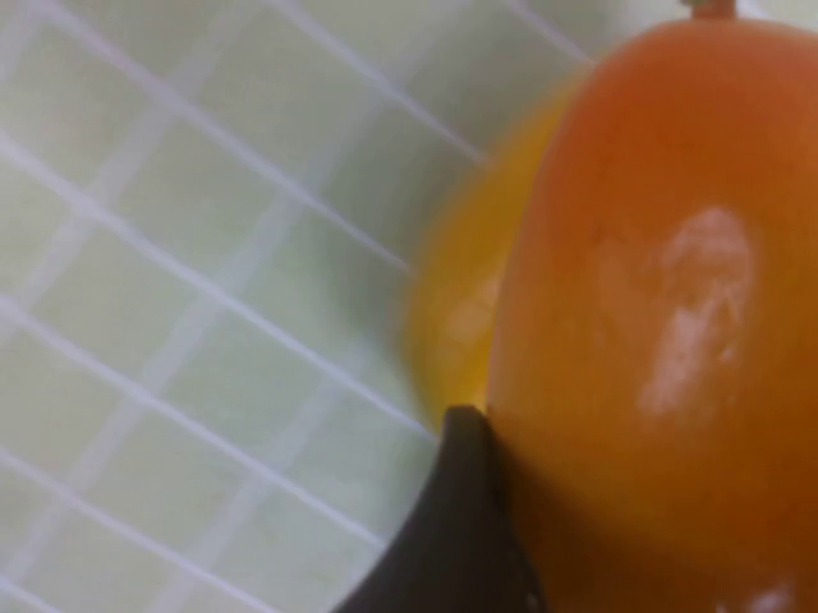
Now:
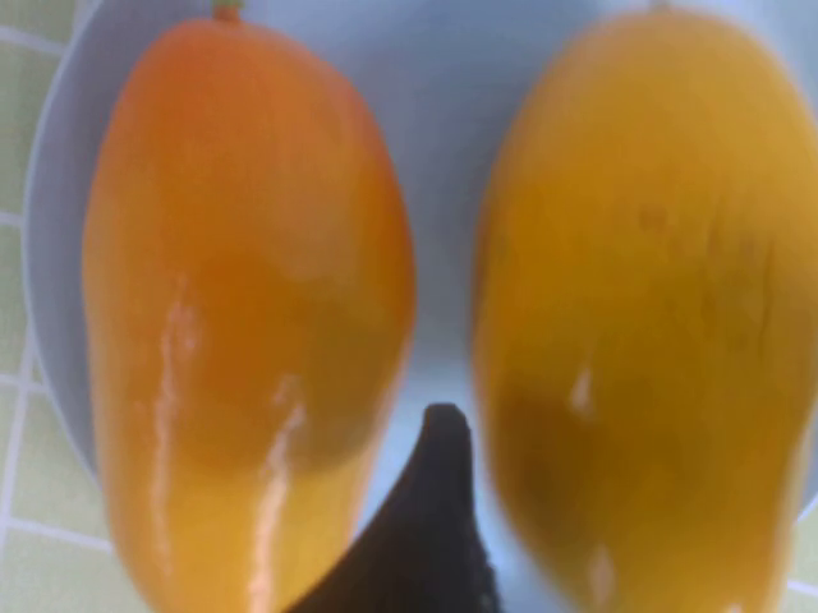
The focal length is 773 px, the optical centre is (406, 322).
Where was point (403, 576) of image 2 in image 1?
on the gripper
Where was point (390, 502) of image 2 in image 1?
on the gripper
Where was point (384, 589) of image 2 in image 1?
on the gripper
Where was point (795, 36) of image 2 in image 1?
out of view
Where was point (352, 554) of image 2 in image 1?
on the gripper
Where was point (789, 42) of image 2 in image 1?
out of view
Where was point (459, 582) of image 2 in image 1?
on the gripper
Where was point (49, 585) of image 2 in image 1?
out of view
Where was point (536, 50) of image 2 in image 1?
out of view
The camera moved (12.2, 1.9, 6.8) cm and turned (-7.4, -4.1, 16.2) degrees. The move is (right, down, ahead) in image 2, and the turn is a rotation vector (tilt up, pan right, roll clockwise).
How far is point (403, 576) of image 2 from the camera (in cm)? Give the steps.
In image 1: it moves with the camera, so can't triangulate
Estimated depth: about 7.1 cm
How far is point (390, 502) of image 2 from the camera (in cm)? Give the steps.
In image 1: it moves with the camera, so can't triangulate
Estimated depth: about 8.6 cm
